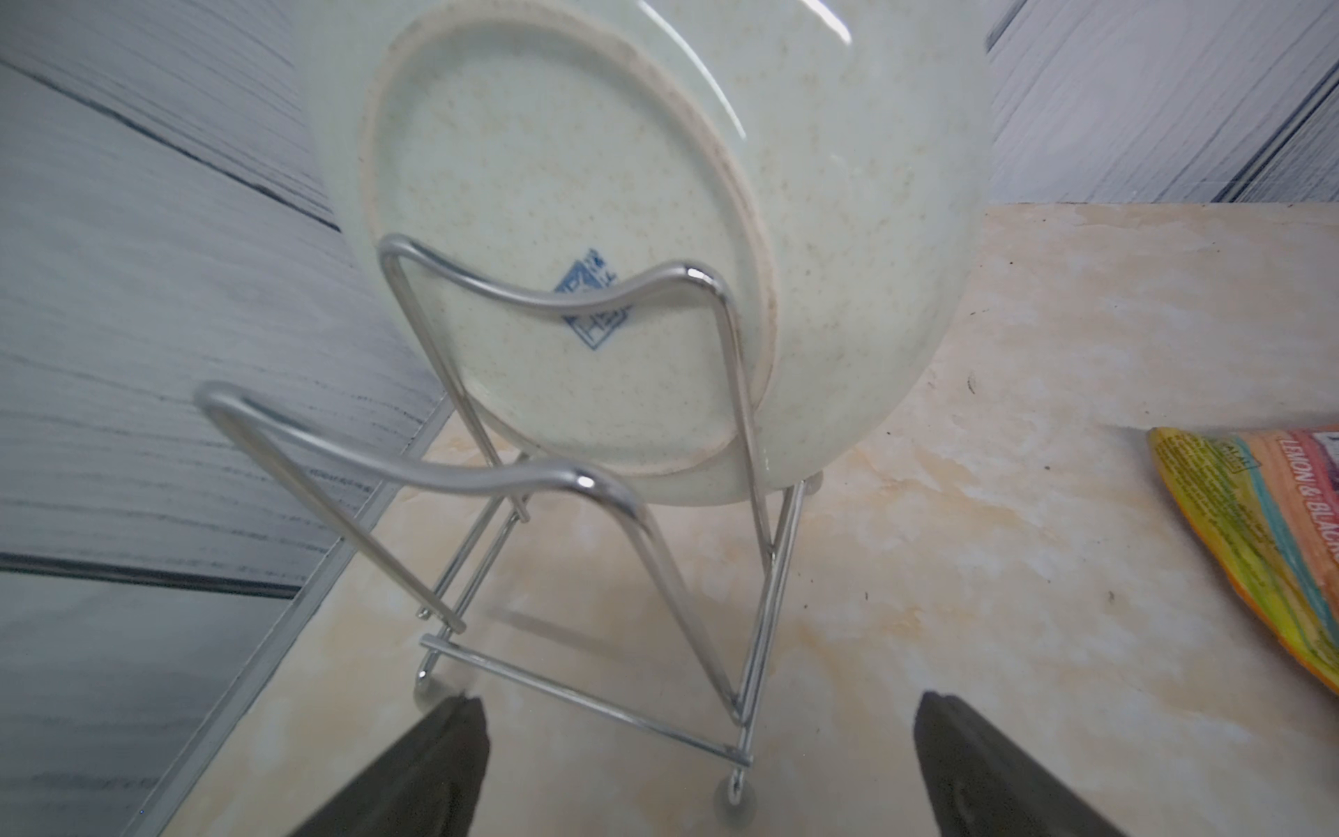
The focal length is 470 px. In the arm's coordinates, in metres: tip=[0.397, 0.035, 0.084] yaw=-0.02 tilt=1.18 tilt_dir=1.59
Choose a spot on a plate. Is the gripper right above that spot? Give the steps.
Plate: at (580, 217)
Going straight down, the gripper lands at: (708, 770)
Offset right in the picture ~ -0.015 m
Offset up in the picture ~ 0.071 m
Picture right, in the arm's axes = (cos(yaw), sin(yaw)) = (cos(-0.02), sin(-0.02)) = (1.000, -0.020)
Picture up, in the arm's axes = (-sin(yaw), cos(yaw)) = (0.020, 1.000)
Move = offset right * picture right + offset up * picture up = -0.015 * (1.000, -0.020) + 0.071 * (0.020, 1.000) = (-0.014, 0.071) m
New position = tip + move = (0.397, 0.035) + (-0.014, 0.071) = (0.383, 0.106) m
Length of the move = sqrt((-0.014)**2 + 0.071**2) = 0.072 m
Lined up (within 0.02 m)? 0.072 >= 0.02, so no
